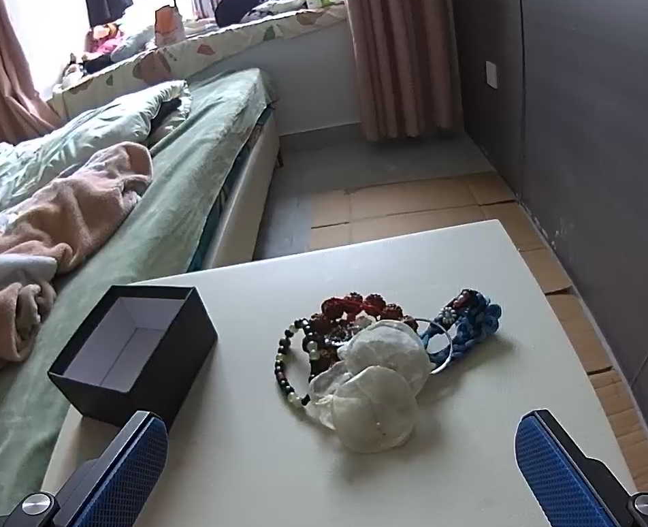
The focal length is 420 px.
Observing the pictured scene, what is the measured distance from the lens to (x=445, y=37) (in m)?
1.464

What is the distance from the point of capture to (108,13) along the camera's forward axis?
1.751 m

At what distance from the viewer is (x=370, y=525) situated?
0.207 meters

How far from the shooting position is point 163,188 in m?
0.712

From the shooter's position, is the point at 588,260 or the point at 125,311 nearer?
the point at 125,311

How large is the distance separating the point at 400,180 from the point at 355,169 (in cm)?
21.6

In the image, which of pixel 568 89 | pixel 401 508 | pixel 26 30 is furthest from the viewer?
pixel 26 30

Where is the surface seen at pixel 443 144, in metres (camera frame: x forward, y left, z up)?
(1.673, -0.498, 0.510)

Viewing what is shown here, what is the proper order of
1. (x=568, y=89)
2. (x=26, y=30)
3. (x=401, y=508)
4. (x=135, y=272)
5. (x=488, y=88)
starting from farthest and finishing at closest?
(x=26, y=30) > (x=488, y=88) > (x=568, y=89) > (x=135, y=272) > (x=401, y=508)

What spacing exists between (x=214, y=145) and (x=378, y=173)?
2.596 feet

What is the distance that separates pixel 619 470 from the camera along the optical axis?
0.184m

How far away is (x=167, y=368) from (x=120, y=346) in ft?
0.364

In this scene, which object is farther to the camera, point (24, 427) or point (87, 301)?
point (87, 301)

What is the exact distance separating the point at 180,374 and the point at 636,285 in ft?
2.488

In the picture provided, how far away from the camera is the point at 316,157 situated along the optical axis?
1798 millimetres

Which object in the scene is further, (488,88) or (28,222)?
(488,88)

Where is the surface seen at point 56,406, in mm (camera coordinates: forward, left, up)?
(333, 264, -133)

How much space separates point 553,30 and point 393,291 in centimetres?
81.6

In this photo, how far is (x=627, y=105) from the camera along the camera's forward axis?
55.3 cm

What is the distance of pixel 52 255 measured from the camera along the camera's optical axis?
49.6 cm

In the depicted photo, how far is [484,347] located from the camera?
0.294 metres

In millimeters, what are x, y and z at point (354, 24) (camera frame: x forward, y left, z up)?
(1397, -105, 902)

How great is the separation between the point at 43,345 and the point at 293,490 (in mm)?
358
